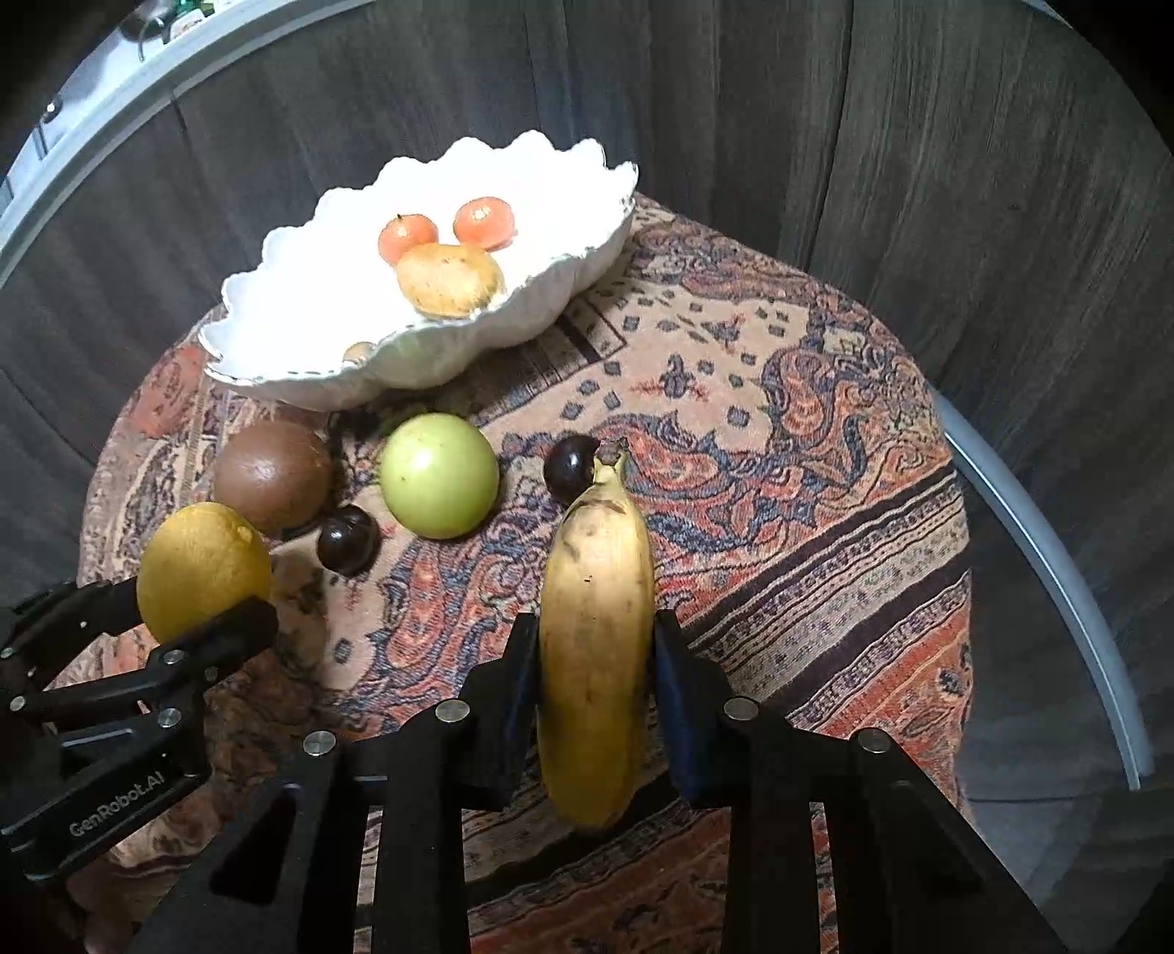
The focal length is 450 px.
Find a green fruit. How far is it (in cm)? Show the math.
Location: (438, 465)
Edges: (439, 413), (439, 539)
Span in the image = 539 - 413 = 126 px
Real span ≈ 4.7 cm
Distance = focal length · real span / span in the image = 450 · 4.7 / 126 = 16.8 cm
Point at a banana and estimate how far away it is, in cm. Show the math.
Location: (596, 584)
Edges: (539, 639), (650, 643)
Span in the image = √((650 - 539)² + (643 - 639)²) = 111 px
Real span ≈ 2.7 cm
Distance = focal length · real span / span in the image = 450 · 2.7 / 111 = 10.9 cm
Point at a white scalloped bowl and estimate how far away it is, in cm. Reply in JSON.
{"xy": [320, 293], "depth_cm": 27.0}
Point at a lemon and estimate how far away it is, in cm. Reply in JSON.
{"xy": [205, 558], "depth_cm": 10.6}
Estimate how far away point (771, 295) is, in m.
0.24
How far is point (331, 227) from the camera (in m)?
0.27
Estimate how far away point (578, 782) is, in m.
0.09
